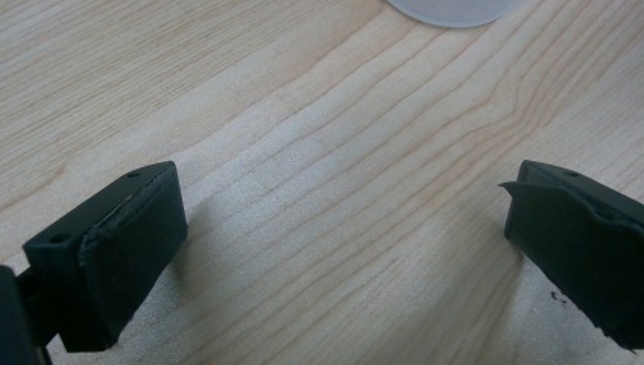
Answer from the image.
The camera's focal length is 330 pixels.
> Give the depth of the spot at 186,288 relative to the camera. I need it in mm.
92 mm, roughly.
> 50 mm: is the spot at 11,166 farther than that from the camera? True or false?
true
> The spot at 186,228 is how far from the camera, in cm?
Its depth is about 9.6 cm.
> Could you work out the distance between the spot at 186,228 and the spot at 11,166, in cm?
The distance is about 6.4 cm.
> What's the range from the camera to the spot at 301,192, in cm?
Around 10.2 cm.
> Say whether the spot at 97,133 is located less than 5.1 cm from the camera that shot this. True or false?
false
